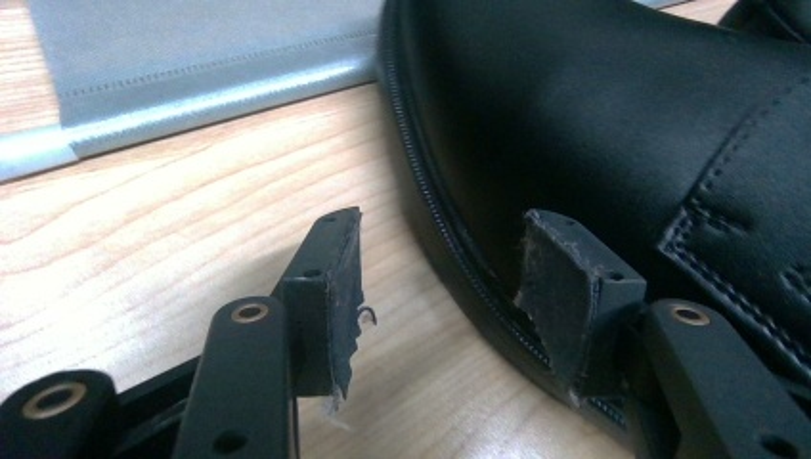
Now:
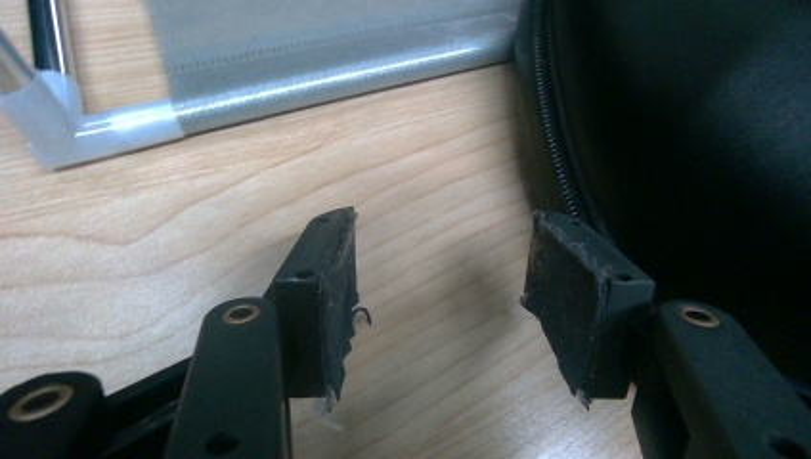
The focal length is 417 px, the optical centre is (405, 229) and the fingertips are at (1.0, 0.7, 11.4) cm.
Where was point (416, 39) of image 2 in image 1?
[308, 58]
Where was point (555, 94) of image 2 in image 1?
[413, 117]
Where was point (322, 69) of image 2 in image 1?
[215, 90]
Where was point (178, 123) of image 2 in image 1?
[70, 148]
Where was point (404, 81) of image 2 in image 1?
[296, 98]
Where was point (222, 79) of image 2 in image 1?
[116, 102]
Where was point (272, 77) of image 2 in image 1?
[166, 99]
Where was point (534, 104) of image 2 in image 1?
[396, 125]
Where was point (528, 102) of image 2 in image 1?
[394, 120]
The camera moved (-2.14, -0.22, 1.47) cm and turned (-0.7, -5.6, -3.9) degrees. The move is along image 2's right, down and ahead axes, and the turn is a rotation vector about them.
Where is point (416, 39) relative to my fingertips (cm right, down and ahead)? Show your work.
In image 1: (308, 58)
Lens distortion: small
Without the rotation = (308, 58) rotated by (0.7, 5.6, 3.9) degrees = (362, 50)
Disparity in x = 362 - 416 = -54 px
Pixels from centre = 362 - 405 = -43 px
Depth = (focal length * move right - pixels from centre * move ahead) / disparity = (417 * (-2.14) - (-43) * 1.47) / (-54) = (-892.38 - (-63.21)) / (-54) = -829.17 / (-54) = 15.4 cm
Right of the camera = (x - centre x) * depth / focal length = (416 - 405) * 15.4 / 417 = 0.4 cm
Down from the camera = (y - centre y) * depth / focal length = (39 - 229) * 15.4 / 417 = -7.0 cm
From the fingertips = (right, down, depth) - fingertips = (0.4, -7.0, 15.4) - (1.0, 0.7, 11.4) = (-0.6, -7.7, 4.0) cm
Between the fingers? no
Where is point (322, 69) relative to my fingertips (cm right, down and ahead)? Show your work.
In image 1: (215, 90)
Lens distortion: small
Without the rotation = (215, 90) rotated by (0.7, 5.6, 3.9) degrees = (271, 79)
Disparity in x = 271 - 322 = -51 px
Pixels from centre = 271 - 405 = -134 px
Depth = (focal length * move right - pixels from centre * move ahead) / disparity = (417 * (-2.14) - (-134) * 1.47) / (-51) = (-892.38 - (-196.98)) / (-51) = -695.4 / (-51) = 13.6 cm
Right of the camera = (x - centre x) * depth / focal length = (322 - 405) * 13.6 / 417 = -2.7 cm
Down from the camera = (y - centre y) * depth / focal length = (69 - 229) * 13.6 / 417 = -5.2 cm
From the fingertips = (right, down, depth) - fingertips = (-2.7, -5.2, 13.6) - (1.0, 0.7, 11.4) = (-3.7, -5.9, 2.2) cm
Between the fingers? no
